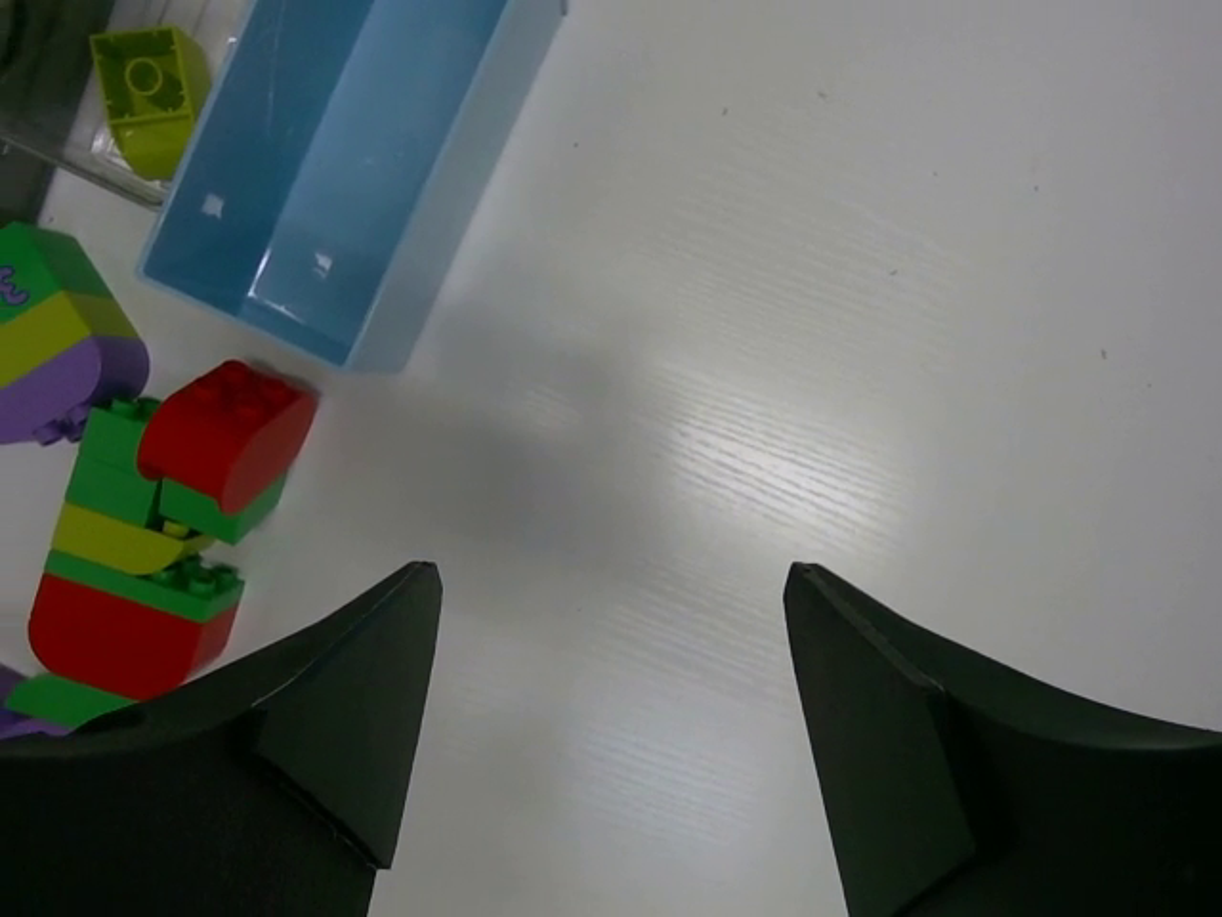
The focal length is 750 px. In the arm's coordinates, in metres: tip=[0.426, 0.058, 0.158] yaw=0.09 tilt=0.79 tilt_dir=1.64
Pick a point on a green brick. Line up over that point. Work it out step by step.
Green brick: pixel (193, 591)
Spot straight below the gripper: (605, 491)
Error right in the image ~ -0.162 m
Error up in the image ~ -0.036 m
Image right, in the arm's axes = (cos(yaw), sin(yaw)) = (cos(0.09), sin(0.09)) = (0.996, 0.090)
Image up, in the arm's axes = (-sin(yaw), cos(yaw)) = (-0.090, 0.996)
Move = error right * image right + error up * image up = -0.162 * (0.996, 0.090) + (-0.036) * (-0.090, 0.996) = (-0.158, -0.050) m
New position = tip + move = (0.426, 0.058) + (-0.158, -0.050) = (0.268, 0.008) m
Length of the move = sqrt((-0.158)**2 + (-0.050)**2) = 0.166 m
Already lined up (within 0.02 m)? 0.166 >= 0.02, so no
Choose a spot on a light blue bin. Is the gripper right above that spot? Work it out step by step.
Light blue bin: pixel (350, 142)
Spot straight below the gripper: (605, 491)
Error right in the image ~ -0.102 m
Error up in the image ~ 0.142 m
Image right, in the arm's axes = (cos(yaw), sin(yaw)) = (cos(0.09), sin(0.09)) = (0.996, 0.090)
Image up, in the arm's axes = (-sin(yaw), cos(yaw)) = (-0.090, 0.996)
Move = error right * image right + error up * image up = -0.102 * (0.996, 0.090) + 0.142 * (-0.090, 0.996) = (-0.114, 0.132) m
New position = tip + move = (0.426, 0.058) + (-0.114, 0.132) = (0.312, 0.190) m
Length of the move = sqrt((-0.114)**2 + 0.132**2) = 0.174 m
Lined up (within 0.02 m)? 0.174 >= 0.02, so no
